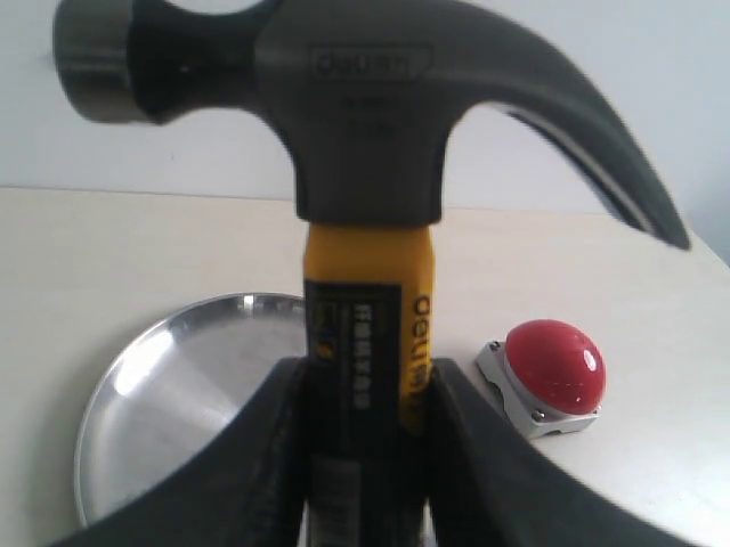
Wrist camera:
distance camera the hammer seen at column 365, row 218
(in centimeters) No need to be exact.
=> Approximately 9 centimeters.
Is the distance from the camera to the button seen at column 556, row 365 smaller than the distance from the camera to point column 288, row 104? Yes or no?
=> No.
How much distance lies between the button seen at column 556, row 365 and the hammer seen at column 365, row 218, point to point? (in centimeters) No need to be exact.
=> Straight line: 43 centimeters.
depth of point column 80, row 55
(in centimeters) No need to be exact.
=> Maybe 8 centimeters.
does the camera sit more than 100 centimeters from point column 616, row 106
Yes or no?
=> No.
